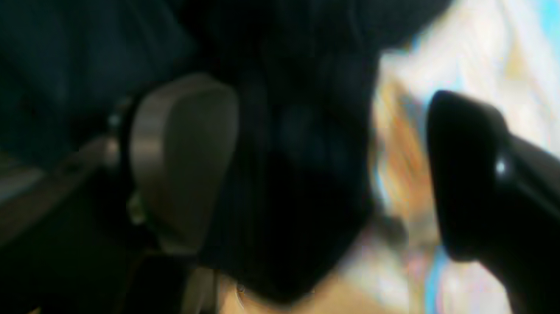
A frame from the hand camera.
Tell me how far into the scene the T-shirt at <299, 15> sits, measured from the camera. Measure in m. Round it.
0.17 metres.

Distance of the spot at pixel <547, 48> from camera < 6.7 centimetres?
No.

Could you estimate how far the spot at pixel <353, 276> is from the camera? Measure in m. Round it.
0.20 metres.

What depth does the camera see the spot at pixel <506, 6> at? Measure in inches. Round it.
6 inches.

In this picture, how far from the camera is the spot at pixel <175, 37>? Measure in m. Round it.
0.19 metres.

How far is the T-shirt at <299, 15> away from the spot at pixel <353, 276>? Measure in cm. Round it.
13 centimetres.

